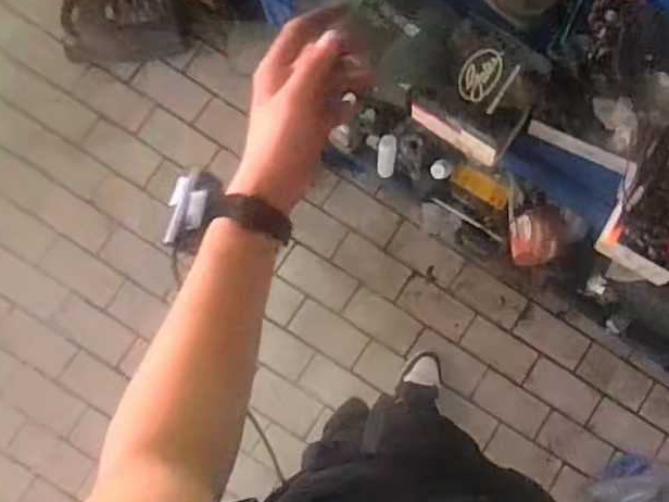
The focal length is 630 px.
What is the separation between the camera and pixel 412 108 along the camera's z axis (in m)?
0.971

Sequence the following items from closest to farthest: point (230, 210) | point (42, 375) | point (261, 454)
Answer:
1. point (230, 210)
2. point (261, 454)
3. point (42, 375)

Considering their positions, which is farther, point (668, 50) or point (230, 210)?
point (668, 50)

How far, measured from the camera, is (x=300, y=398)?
64.43 inches

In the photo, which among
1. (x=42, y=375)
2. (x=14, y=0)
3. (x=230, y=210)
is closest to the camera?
(x=230, y=210)

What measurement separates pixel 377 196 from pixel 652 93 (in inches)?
34.82

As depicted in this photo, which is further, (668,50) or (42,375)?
(42,375)

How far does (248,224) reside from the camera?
52.7 centimetres

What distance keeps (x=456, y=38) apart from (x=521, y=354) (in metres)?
0.935

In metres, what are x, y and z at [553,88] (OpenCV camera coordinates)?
(0.352, -0.257, 0.991)

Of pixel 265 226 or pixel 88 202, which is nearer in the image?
pixel 265 226

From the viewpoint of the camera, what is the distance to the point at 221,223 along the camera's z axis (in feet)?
1.710

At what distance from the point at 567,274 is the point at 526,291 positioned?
11.8 cm

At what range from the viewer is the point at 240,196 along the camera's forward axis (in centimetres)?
52.4

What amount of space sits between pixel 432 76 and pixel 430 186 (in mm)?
503

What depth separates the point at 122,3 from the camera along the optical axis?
181.5 cm

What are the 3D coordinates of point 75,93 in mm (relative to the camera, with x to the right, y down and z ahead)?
(-646, -393, 1848)

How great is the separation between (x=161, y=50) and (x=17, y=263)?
2.148 feet

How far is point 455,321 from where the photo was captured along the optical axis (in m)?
1.635

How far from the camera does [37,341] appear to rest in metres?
1.717

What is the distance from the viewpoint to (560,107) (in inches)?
39.08

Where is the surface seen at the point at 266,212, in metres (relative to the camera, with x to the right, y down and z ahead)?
(-0.050, -0.028, 0.531)

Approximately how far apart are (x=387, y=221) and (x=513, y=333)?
45.2 centimetres
